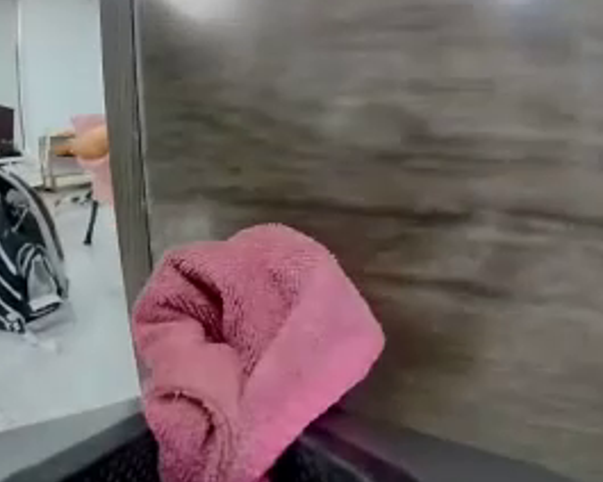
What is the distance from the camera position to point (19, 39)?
107.64 inches

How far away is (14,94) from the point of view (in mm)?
2940

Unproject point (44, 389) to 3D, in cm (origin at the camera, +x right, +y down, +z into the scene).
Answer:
(-47.0, 29.4, 50.7)

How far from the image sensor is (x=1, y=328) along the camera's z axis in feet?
2.06

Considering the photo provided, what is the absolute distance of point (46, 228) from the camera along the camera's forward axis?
699mm

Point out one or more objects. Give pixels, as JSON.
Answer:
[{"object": "cloth", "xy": [255, 323]}, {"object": "wood panel", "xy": [581, 96]}]

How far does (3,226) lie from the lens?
0.58 meters

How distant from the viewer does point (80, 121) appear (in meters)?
1.17

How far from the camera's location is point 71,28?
3266mm

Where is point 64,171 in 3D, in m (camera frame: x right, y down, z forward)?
(-2.760, -0.823, 3.384)

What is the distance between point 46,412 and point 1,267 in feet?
1.18

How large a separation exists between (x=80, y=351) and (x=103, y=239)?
936 millimetres

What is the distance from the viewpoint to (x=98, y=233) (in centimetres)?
153.0
